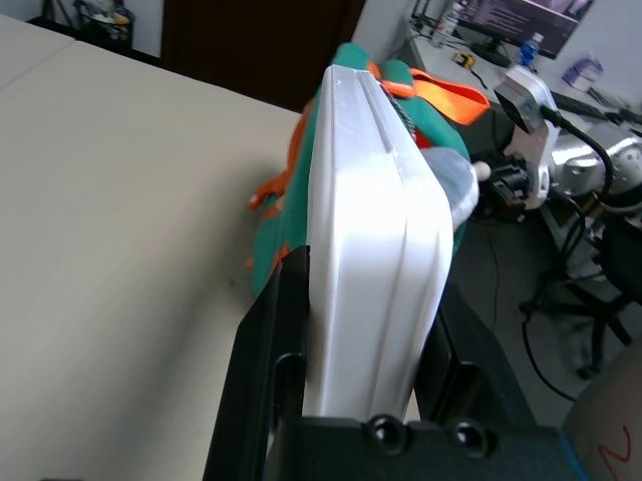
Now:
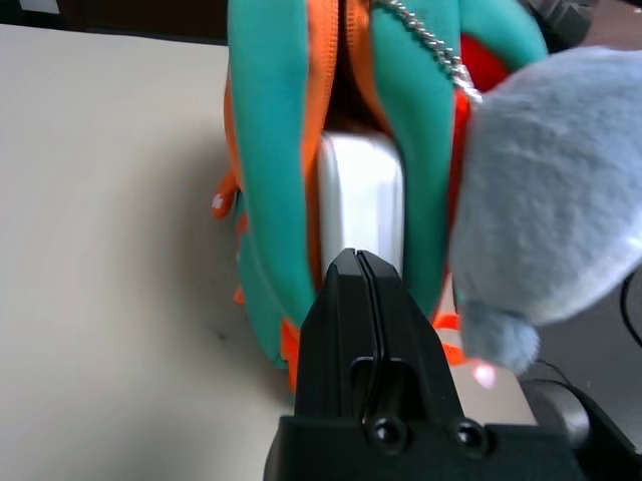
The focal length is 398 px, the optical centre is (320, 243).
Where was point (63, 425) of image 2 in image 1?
[132, 295]
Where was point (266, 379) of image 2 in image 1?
hidden
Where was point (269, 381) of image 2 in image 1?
hidden
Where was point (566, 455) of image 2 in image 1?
on the gripper
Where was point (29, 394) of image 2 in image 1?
[118, 273]
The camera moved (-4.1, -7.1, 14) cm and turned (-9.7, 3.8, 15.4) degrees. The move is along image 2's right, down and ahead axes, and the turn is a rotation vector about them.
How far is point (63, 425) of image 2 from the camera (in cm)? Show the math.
In image 1: (132, 295)
Lens distortion: small
With the camera's turn undone = (132, 295) rotated by (9.7, -3.8, -15.4) degrees = (115, 281)
Disparity in y = 281 - 425 = -144 px
Pixels from centre = 281 - 243 = 38 px
Depth = (focal length × move down - pixels from centre × move ahead) / disparity = (398 × (-7.1) - 38 × 14) / (-144) = (-2825.8 - 532) / (-144) = -3357.8 / (-144) = 23.3 cm
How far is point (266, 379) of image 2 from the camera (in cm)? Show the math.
In image 1: hidden, so can't triangulate
Estimated depth ≈ 27.2 cm
